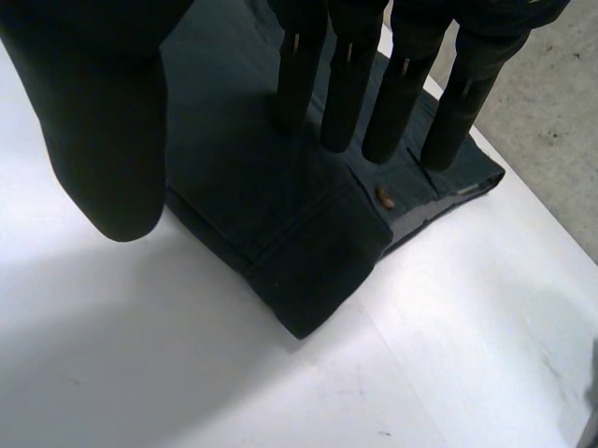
What's the z-distance of point (40, 374) from the camera in cm? Digits only. Answer: 11.6
Camera-to-point (237, 324) range in cm? Digits only. Answer: 16.0
So how far is point (40, 374) from point (196, 382) in cm? Digits only. Answer: 5.0
Check which of point (547, 66) and point (196, 382) is farther from the camera. Answer: point (547, 66)
Measure point (237, 324) to point (453, 381), straight line. Measure in cm. Digits only. Answer: 13.7
Find the distance between point (453, 381) and the camera. Measure in cm. Digits only. Answer: 21.3
How far is point (530, 64) from me, looking through this camera in cm? Digits only. Answer: 58.9
